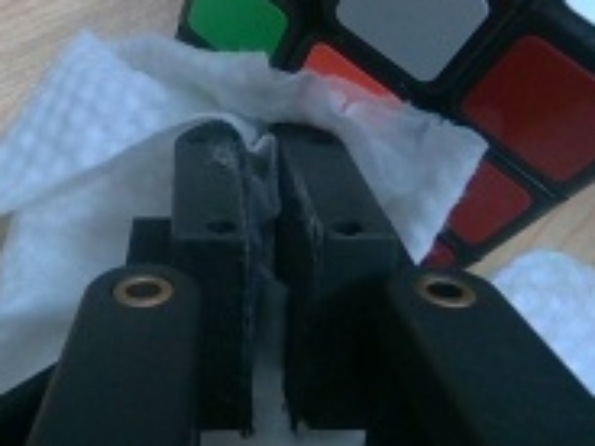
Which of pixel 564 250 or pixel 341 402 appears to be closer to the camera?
pixel 341 402

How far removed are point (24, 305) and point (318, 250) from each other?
0.04m

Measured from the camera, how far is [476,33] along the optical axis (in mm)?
82

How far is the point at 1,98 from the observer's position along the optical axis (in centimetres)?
10.9

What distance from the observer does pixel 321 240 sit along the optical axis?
2.92 inches

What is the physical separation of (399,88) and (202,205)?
28mm

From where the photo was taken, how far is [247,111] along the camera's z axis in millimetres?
96

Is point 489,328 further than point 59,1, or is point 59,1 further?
point 59,1

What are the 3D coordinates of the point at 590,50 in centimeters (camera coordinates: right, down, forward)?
(3.0, -1.8, 7.6)

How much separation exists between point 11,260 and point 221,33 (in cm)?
4.2

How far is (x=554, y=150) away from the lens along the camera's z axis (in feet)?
0.29

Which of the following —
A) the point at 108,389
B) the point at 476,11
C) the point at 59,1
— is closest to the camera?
the point at 108,389

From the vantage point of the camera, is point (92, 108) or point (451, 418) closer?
point (451, 418)

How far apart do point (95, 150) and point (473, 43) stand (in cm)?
5.1

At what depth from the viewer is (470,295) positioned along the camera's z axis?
0.07 m

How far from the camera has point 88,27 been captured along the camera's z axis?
121 mm

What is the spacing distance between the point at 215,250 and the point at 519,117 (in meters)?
0.04

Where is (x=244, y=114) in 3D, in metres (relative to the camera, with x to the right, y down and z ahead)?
(-0.008, -0.015, 0.097)

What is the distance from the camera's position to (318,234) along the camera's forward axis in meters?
0.07

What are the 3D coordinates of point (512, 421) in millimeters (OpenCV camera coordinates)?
(16, 15, 57)

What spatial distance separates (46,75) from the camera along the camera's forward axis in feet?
0.36

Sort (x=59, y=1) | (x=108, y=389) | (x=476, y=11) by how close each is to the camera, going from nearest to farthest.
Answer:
1. (x=108, y=389)
2. (x=476, y=11)
3. (x=59, y=1)
